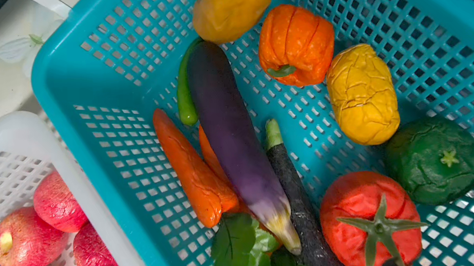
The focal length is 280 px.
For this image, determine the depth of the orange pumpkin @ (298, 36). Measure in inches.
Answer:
Maybe 9.2 inches.
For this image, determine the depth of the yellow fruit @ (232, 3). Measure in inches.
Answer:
Maybe 10.1 inches.
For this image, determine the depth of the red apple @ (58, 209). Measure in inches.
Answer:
Maybe 10.0 inches.
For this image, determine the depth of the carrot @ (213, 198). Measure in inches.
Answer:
Maybe 8.9 inches.
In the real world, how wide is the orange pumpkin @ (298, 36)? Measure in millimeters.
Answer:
I'd put it at 66 millimeters.
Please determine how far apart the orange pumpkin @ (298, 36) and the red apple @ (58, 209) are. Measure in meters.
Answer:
Roughly 0.261 meters.
